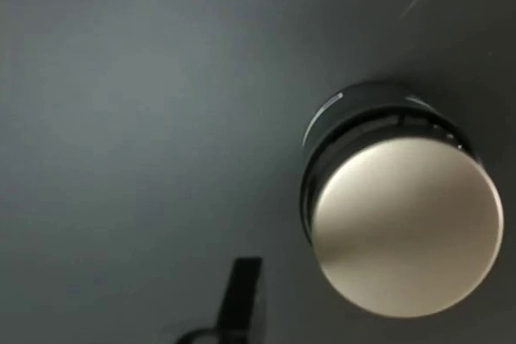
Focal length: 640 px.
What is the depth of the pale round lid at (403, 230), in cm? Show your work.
Physical size ≈ 5.3 cm
Edge pixels: (341, 293), (474, 160)
Size in the image = sqrt((474 - 341)^2 + (293 - 160)^2) = 188 px
Depth = focal length * physical size / size in the image = 640 * 5.3 / 188 = 18.0 cm
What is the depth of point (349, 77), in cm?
28.4
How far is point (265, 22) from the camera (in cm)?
27.7
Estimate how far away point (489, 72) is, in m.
0.284
